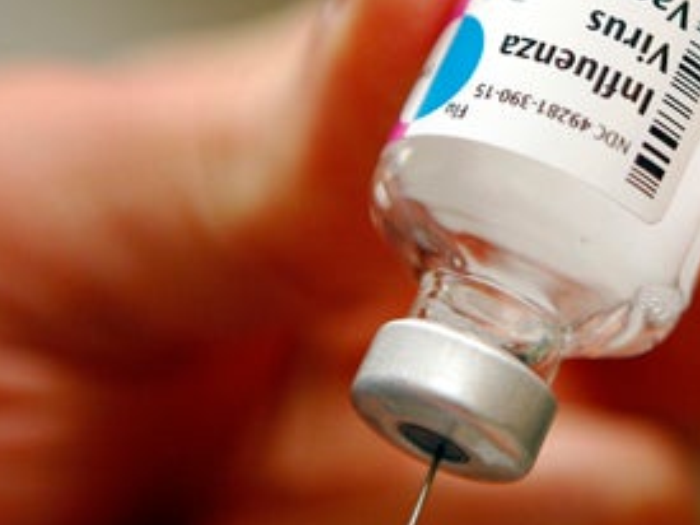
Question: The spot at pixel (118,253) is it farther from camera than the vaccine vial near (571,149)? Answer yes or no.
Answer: yes

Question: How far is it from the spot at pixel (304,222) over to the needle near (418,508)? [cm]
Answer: 4.2

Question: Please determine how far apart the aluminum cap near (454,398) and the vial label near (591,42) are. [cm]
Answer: 2.5

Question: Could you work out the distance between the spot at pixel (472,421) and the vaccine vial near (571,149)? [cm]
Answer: 1.9

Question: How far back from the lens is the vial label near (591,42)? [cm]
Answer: 13.9

